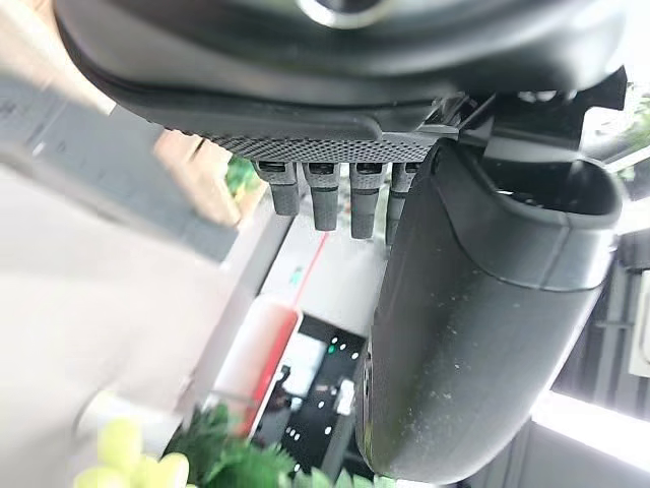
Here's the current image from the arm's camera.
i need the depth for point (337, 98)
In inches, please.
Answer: 2.1
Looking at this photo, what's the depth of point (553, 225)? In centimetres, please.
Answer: 4.8
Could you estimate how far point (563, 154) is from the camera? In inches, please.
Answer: 2.1
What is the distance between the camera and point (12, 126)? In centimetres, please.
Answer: 34.7
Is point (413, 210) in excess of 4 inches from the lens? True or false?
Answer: False
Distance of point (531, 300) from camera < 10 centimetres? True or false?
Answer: True
